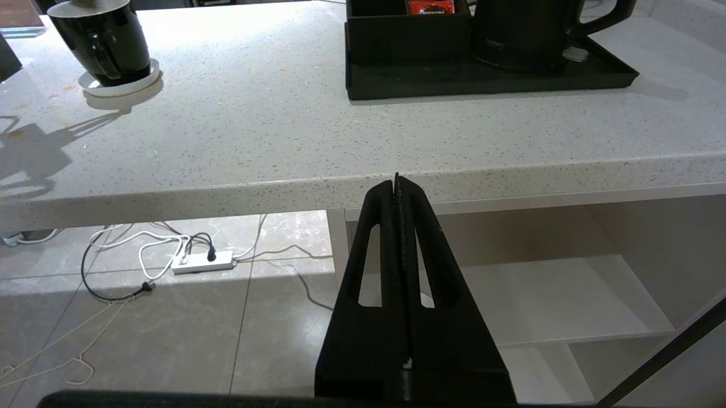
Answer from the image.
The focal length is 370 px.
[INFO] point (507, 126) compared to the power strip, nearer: point (507, 126)
